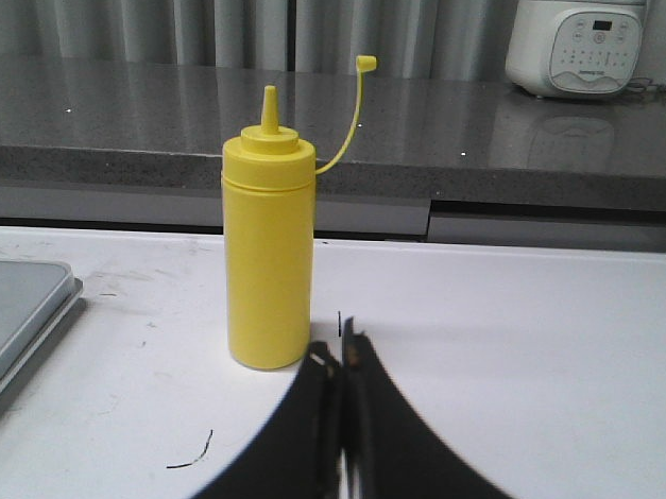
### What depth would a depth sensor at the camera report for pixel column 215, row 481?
Approx. 6.6 centimetres

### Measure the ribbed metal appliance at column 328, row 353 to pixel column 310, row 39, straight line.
Ribbed metal appliance not visible

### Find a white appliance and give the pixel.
column 578, row 41

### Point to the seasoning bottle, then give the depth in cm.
column 269, row 254, 34.9 centimetres

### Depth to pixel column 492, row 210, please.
Approx. 61.3 centimetres

